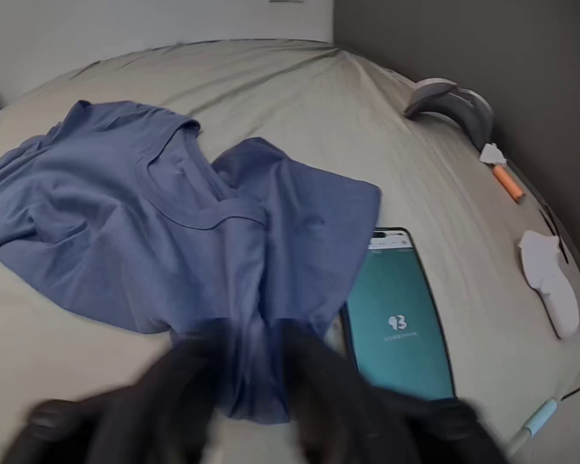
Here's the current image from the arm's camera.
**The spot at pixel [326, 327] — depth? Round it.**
0.15m

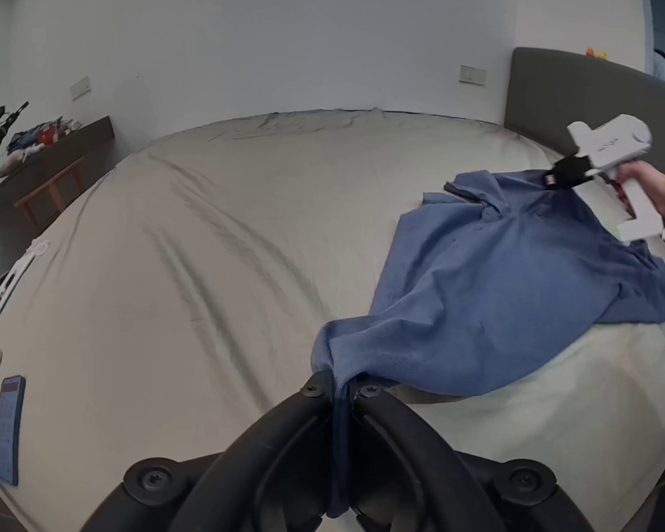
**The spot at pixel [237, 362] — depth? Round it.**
0.21m

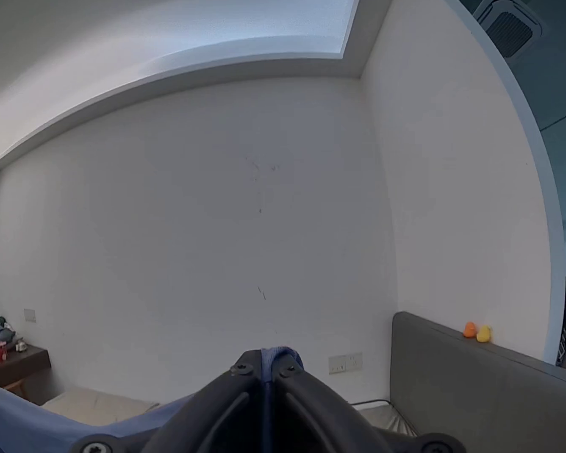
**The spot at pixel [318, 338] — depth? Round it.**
1.05m

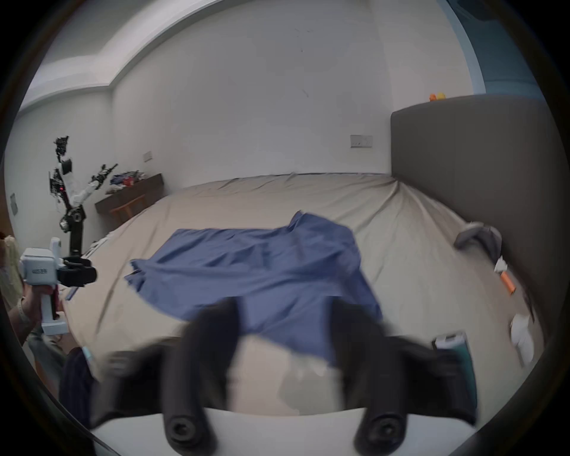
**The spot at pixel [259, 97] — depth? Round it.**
1.02m

